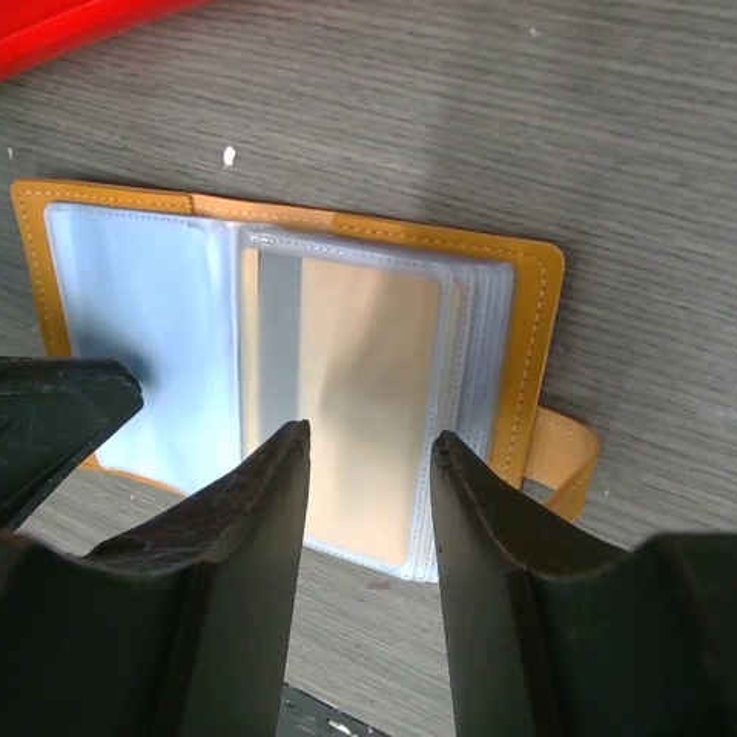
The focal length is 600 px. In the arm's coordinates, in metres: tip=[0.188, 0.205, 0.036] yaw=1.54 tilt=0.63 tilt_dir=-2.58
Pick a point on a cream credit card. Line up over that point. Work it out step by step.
Cream credit card: pixel (367, 415)
Spot straight below the gripper: (383, 422)
Offset right in the picture ~ -0.005 m
Offset up in the picture ~ 0.002 m
Picture right, in the arm's axes = (cos(yaw), sin(yaw)) = (cos(1.54), sin(1.54)) = (0.031, 1.000)
Picture up, in the arm's axes = (-sin(yaw), cos(yaw)) = (-1.000, 0.031)
Move = offset right * picture right + offset up * picture up = -0.005 * (0.031, 1.000) + 0.002 * (-1.000, 0.031) = (-0.002, -0.005) m
Goal = tip + move = (0.188, 0.205) + (-0.002, -0.005) = (0.186, 0.200) m
Distance to move = sqrt((-0.002)**2 + (-0.005)**2) = 0.005 m
Already lined up (within 0.02 m)? 0.005 < 0.02, so yes
